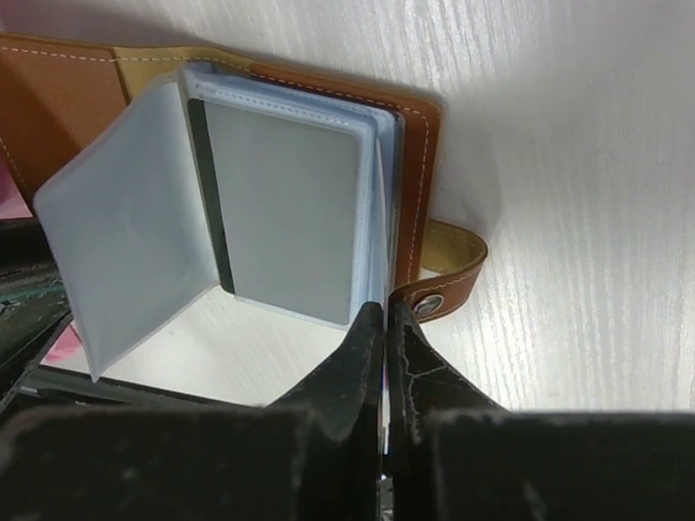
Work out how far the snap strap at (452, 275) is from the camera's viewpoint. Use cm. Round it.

Approx. 16 cm.

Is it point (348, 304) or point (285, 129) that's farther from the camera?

Point (348, 304).

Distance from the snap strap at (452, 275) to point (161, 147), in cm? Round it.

Approx. 10 cm.

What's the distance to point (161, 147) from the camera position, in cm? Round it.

Approx. 17 cm.

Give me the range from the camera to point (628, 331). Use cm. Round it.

Approx. 17 cm.

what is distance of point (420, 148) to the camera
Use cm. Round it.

Approx. 15 cm.

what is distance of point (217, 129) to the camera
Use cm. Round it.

Approx. 17 cm.

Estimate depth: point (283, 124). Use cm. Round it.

Approx. 16 cm.

